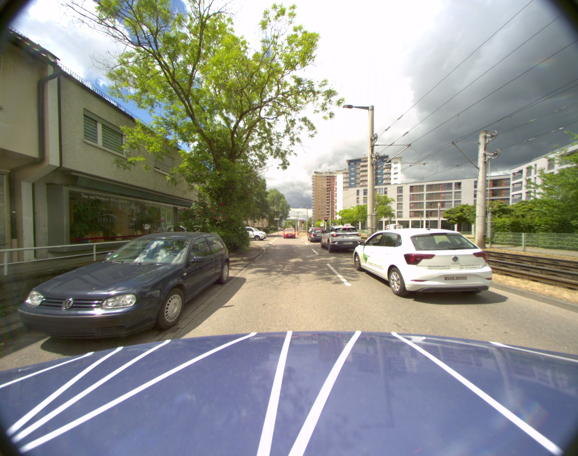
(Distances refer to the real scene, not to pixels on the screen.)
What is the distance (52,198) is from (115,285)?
728 centimetres

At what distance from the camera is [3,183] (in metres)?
5.89

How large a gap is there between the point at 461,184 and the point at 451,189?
2883 mm

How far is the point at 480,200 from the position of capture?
13.7m

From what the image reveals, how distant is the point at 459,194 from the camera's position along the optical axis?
62.0m

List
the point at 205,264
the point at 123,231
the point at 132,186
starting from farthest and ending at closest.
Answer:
the point at 123,231, the point at 132,186, the point at 205,264

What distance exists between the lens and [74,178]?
7245mm

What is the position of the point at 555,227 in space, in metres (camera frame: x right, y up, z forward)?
(15.74, 0.17, 12.06)

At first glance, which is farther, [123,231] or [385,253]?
[123,231]

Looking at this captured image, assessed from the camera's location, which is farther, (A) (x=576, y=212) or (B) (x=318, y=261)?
(A) (x=576, y=212)

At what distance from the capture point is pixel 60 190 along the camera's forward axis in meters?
6.97

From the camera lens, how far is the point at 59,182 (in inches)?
293

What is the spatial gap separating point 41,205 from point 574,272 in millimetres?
18706

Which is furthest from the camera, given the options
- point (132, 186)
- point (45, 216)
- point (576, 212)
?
point (576, 212)

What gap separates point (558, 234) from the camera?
39.1 feet

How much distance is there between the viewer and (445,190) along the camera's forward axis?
208ft

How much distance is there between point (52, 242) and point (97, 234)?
64.8 inches

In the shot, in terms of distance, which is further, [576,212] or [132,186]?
[576,212]

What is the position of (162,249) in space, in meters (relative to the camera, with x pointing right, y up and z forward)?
(-3.00, -0.45, 4.76)

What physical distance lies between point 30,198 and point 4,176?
105 cm

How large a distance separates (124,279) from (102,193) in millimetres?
7752

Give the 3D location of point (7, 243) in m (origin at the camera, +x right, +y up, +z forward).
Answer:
(-8.39, -0.40, 6.01)

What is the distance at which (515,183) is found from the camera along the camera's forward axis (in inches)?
2022
